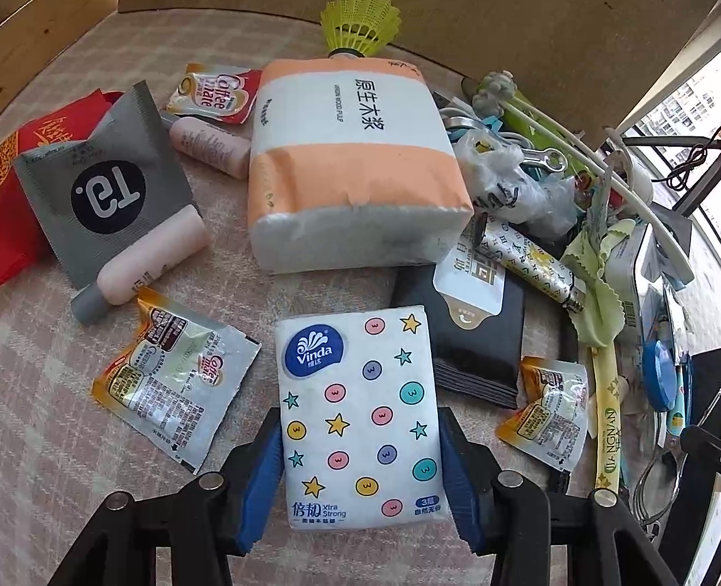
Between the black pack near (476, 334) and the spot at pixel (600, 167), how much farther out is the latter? 3.7cm.
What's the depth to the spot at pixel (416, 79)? 14.9cm.
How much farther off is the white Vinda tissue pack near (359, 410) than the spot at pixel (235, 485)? 3.2cm.
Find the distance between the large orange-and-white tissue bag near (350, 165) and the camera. 11.8cm.
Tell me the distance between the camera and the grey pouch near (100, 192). 12.2cm.
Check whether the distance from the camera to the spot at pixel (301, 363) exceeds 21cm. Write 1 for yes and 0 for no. 0
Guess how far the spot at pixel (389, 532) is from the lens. 12.2cm.
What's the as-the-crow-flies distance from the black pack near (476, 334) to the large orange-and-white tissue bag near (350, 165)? 9.5cm.
